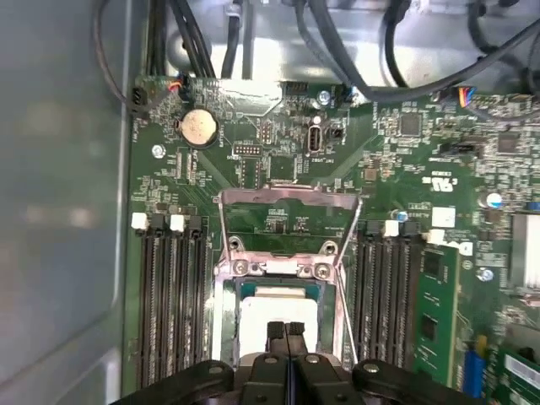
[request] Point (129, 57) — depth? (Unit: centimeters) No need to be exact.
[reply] 19
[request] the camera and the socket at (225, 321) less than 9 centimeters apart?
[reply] No
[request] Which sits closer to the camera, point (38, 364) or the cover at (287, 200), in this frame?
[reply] point (38, 364)
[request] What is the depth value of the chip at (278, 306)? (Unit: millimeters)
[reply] 188
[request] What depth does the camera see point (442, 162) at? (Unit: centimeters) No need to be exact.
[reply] 20
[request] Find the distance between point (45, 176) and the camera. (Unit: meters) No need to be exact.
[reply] 0.12
